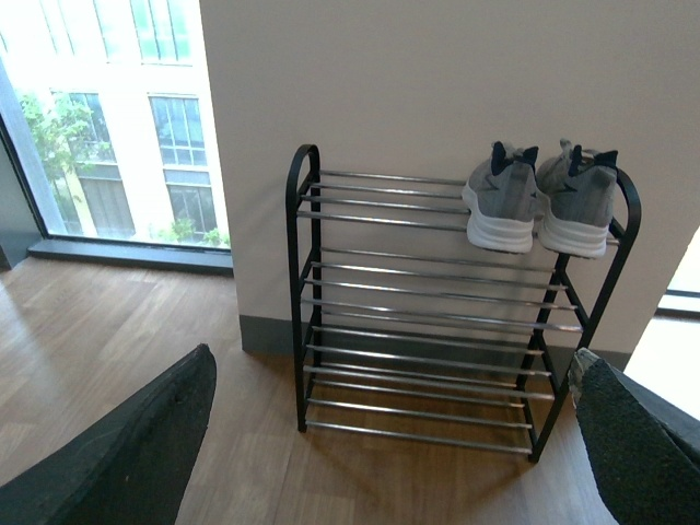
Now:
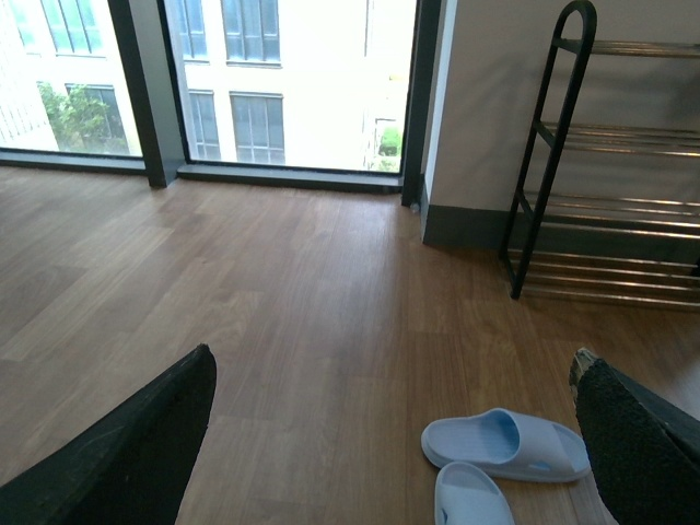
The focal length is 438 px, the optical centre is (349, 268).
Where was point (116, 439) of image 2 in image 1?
on the gripper
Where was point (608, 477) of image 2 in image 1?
on the gripper
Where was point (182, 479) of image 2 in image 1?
on the gripper
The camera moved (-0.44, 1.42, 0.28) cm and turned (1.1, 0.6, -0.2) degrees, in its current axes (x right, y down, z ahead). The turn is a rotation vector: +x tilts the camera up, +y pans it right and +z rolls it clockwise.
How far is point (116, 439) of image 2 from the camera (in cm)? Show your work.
In image 1: it moves with the camera, so can't triangulate
Estimated depth ≈ 6.8 cm
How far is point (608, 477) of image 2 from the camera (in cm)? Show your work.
In image 1: it moves with the camera, so can't triangulate
Estimated depth ≈ 8.6 cm
